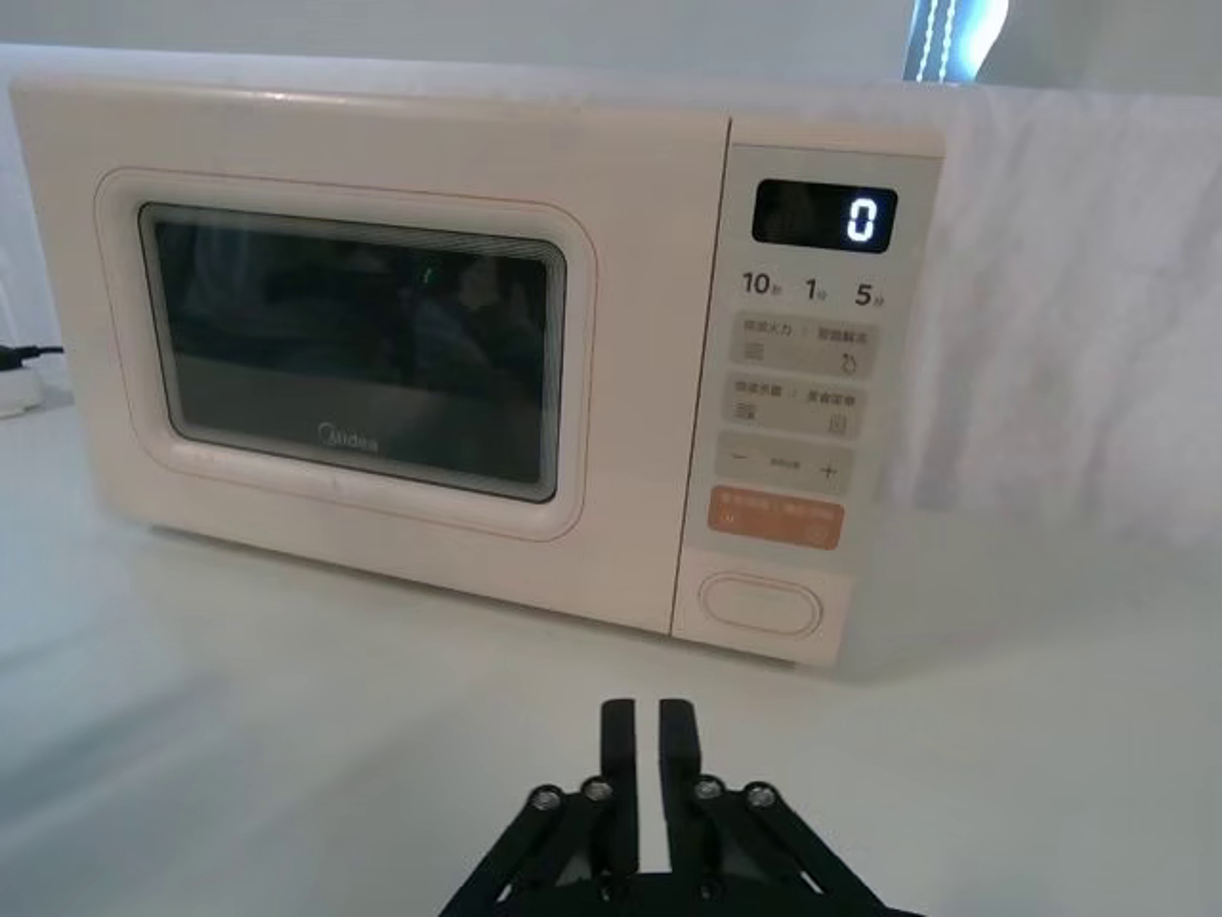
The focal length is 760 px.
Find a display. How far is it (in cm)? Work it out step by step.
Position in the image: (846, 218)
Edges: (754, 210), (893, 222)
Size in pixels = √((893 - 754)² + (222 - 210)²) = 140 px
Real size ≈ 5.3 cm
Distance = focal length × real size / size in pixels = 760 × 5.3 / 140 = 28.8 cm
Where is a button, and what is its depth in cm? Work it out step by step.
Position in the image: (739, 600)
Edges: (699, 592), (819, 615)
Size in pixels = √((819 - 699)² + (615 - 592)²) = 122 px
Real size ≈ 5.7 cm
Distance = focal length × real size / size in pixels = 760 × 5.7 / 122 = 35.5 cm
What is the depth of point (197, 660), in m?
0.355
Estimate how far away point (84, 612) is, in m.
0.382
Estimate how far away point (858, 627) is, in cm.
42.0
